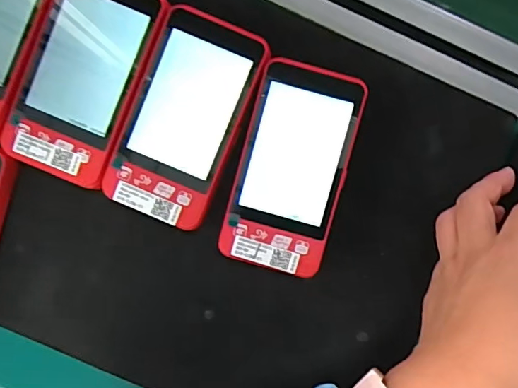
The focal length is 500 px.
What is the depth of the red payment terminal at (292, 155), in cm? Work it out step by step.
Endpoints: (320, 67), (265, 267)
Real size: about 12.4 cm
Apparent size = sqrt((320 - 265)^2 + (267 - 67)^2) = 207 px
Depth = focal length * real size / apparent size = 500 * 12.4 / 207 = 30.0 cm
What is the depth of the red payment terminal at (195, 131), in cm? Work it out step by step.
Endpoints: (222, 20), (144, 215)
Real size: about 12.3 cm
Apparent size = sqrt((222 - 144)^2 + (215 - 20)^2) = 210 px
Depth = focal length * real size / apparent size = 500 * 12.3 / 210 = 29.3 cm
